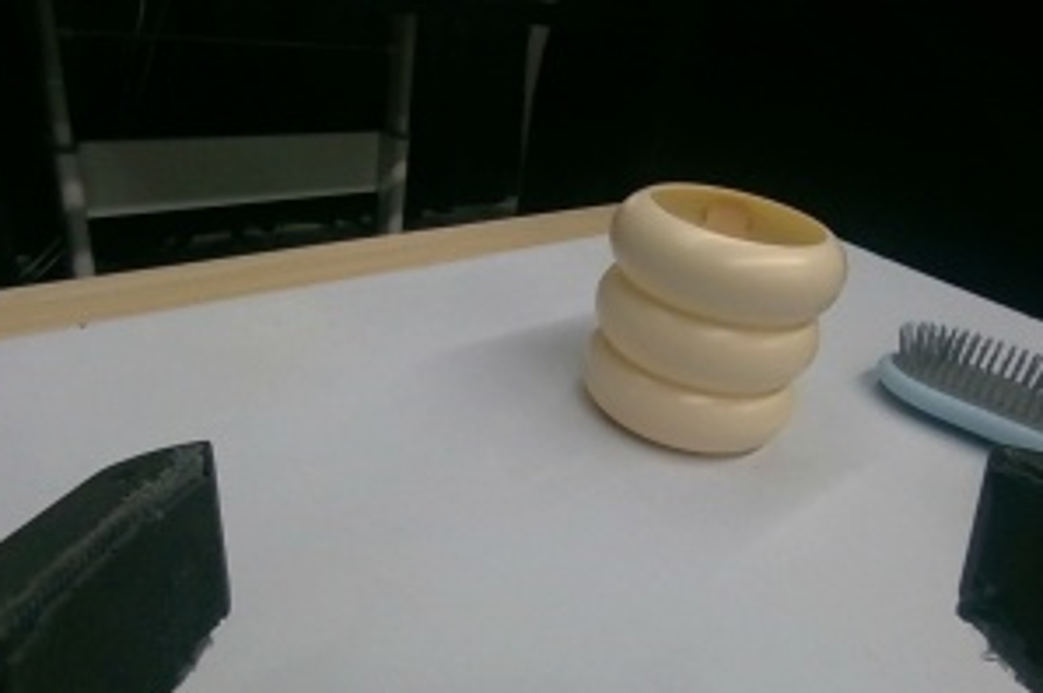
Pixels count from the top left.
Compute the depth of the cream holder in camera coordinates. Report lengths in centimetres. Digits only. 29.9
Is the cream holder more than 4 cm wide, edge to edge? Yes
